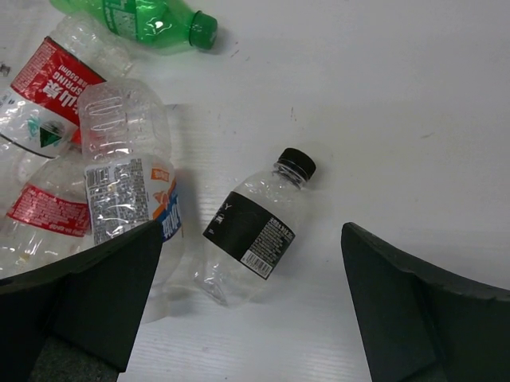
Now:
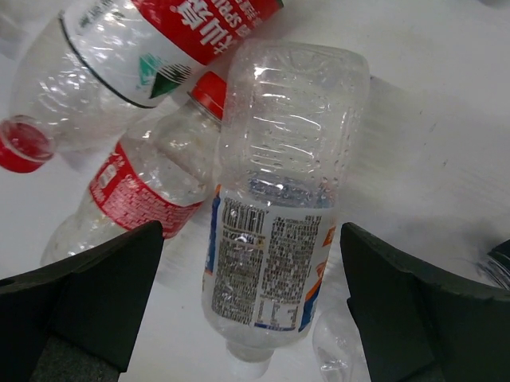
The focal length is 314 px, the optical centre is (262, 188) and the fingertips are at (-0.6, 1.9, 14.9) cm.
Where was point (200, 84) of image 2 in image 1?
[74, 135]
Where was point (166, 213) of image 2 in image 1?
[60, 208]
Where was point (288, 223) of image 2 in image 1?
[122, 167]
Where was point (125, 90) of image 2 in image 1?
[22, 141]
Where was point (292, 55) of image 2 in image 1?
[100, 89]
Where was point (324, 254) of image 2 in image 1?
[157, 186]
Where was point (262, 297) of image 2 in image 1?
[122, 224]
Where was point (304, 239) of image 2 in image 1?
[134, 174]
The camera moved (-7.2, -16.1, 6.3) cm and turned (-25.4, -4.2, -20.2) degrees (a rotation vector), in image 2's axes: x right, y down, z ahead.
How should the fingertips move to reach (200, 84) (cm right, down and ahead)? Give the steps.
Same point in image 1: (74, 135)
Lens distortion: small
Corrected for the turn = (74, 135) rotated by (25.4, 4.2, 20.2) degrees = (124, -101)
Disparity in y = -101 − 84 = -185 px
Pixels from centre = -101 − 188 = -289 px
Depth = (focal length × move down − pixels from centre × move ahead) / disparity = (314 × (-16.1) − (-289) × 6.3) / (-185) = (-5055.4 − (-1820.7)) / (-185) = -3234.7 / (-185) = 17.5 cm
Right of the camera = (x − centre x) × depth / focal length = (200 − 262) × 17.5 / 314 = -3.5 cm
Down from the camera = (y − centre y) × depth / focal length = (84 − 188) × 17.5 / 314 = -5.8 cm
From the fingertips = (right, down, depth) − fingertips = (-3.5, -5.8, 17.5) − (-0.6, 1.9, 14.9) = (-2.9, -7.7, 2.6) cm
Is that point where the fingertips would close? no
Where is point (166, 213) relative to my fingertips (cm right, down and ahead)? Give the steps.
Same point in image 1: (60, 208)
Lens distortion: small
Corrected for the turn = (60, 208) rotated by (25.4, 4.2, 20.2) degrees = (100, -8)
Disparity in y = -8 − 213 = -221 px
Pixels from centre = -8 − 188 = -196 px
Depth = (focal length × move down − pixels from centre × move ahead) / disparity = (314 × (-16.1) − (-196) × 6.3) / (-221) = (-5055.4 − (-1234.8)) / (-221) = -3820.6 / (-221) = 17.3 cm
Right of the camera = (x − centre x) × depth / focal length = (166 − 262) × 17.3 / 314 = -5.3 cm
Down from the camera = (y − centre y) × depth / focal length = (213 − 188) × 17.3 / 314 = 1.4 cm
From the fingertips = (right, down, depth) − fingertips = (-5.3, 1.4, 17.3) − (-0.6, 1.9, 14.9) = (-4.7, -0.5, 2.4) cm
Is that point where the fingertips would close? no
